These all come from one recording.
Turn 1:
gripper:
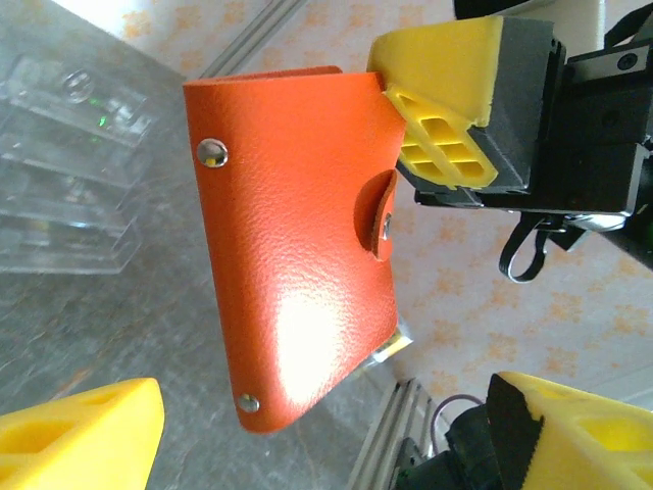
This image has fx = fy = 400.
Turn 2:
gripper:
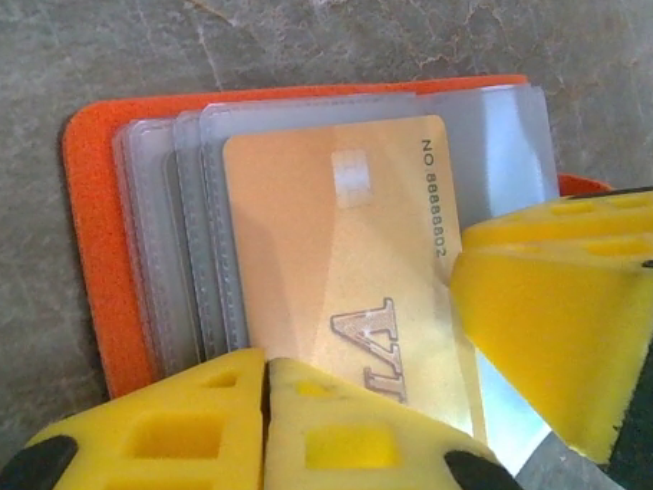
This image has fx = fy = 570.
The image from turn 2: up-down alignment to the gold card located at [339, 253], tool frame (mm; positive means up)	14
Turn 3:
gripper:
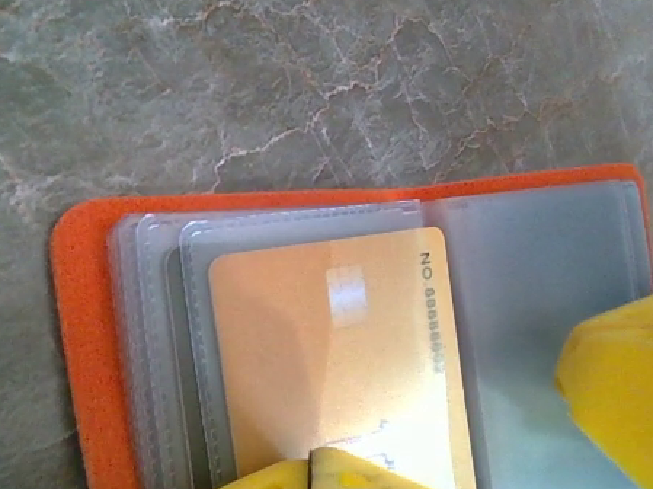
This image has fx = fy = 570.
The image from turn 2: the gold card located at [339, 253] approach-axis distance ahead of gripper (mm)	20
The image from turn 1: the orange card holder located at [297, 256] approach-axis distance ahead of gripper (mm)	32
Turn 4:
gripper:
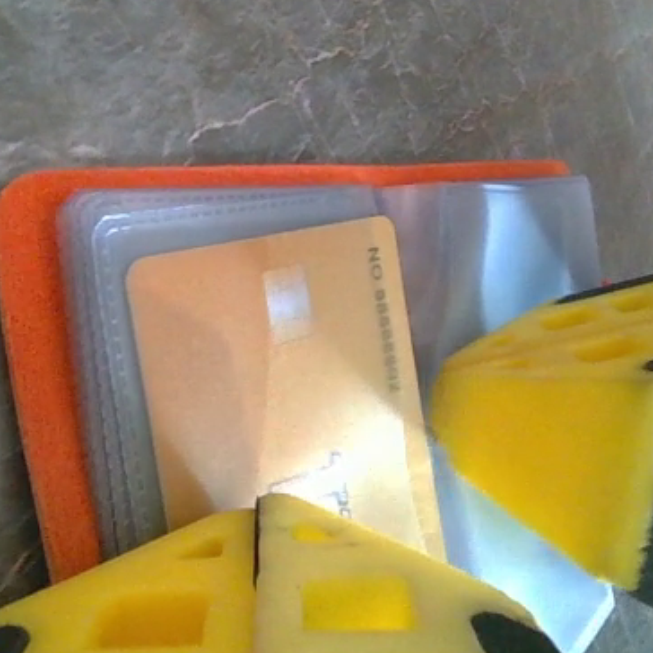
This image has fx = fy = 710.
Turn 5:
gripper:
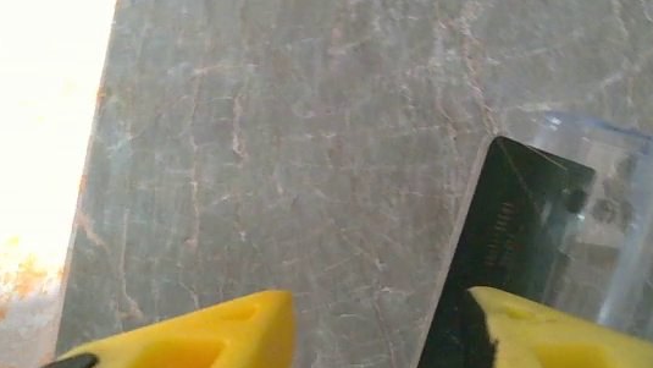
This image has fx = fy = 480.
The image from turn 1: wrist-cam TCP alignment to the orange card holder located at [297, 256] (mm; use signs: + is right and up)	(-8, 20)
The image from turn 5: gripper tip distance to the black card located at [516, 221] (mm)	41
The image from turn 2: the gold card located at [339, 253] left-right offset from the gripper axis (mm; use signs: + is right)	13
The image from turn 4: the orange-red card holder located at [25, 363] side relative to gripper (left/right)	left
